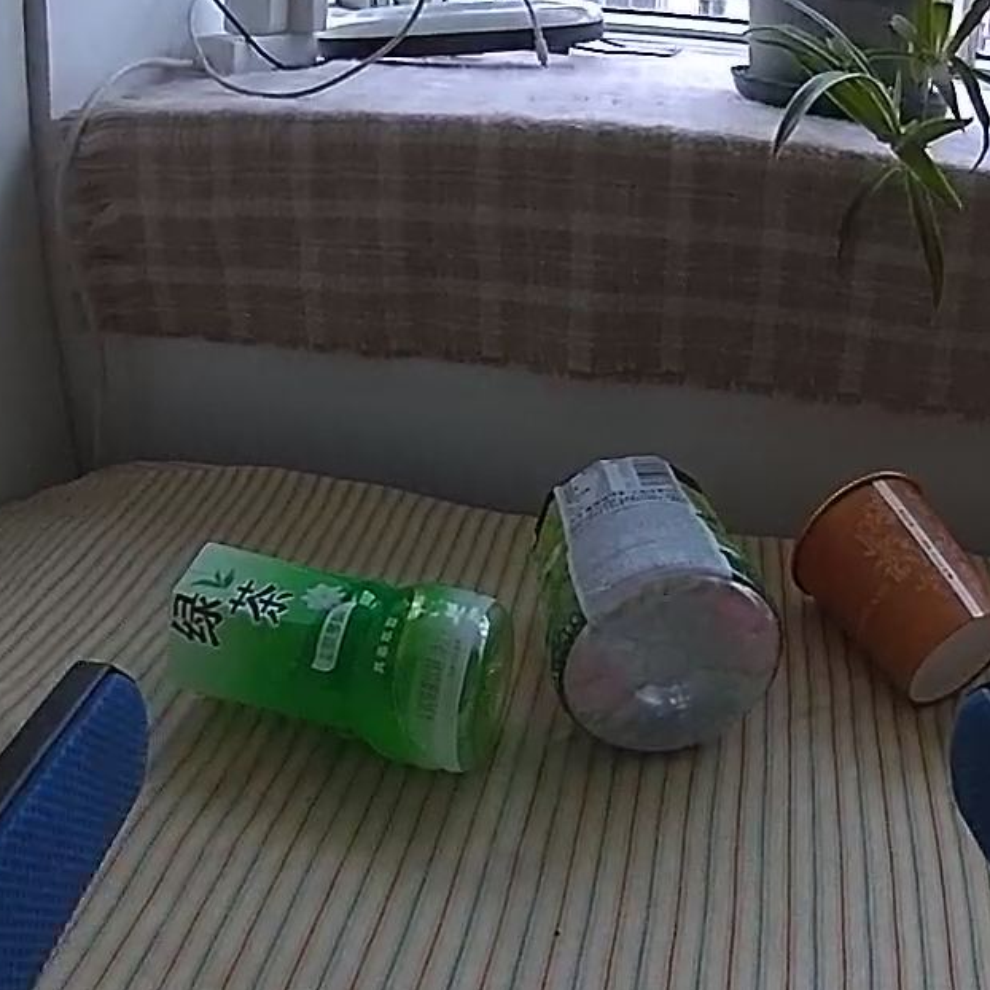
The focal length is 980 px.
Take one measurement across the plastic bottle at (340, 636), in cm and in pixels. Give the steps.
Real size ≈ 5.3 cm
Edge pixels: (323, 725), (353, 575)
Size in the image = √((353 - 323)² + (725 - 575)²) = 153 px
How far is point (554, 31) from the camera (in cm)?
71.0
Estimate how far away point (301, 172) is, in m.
0.49
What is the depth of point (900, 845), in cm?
30.3
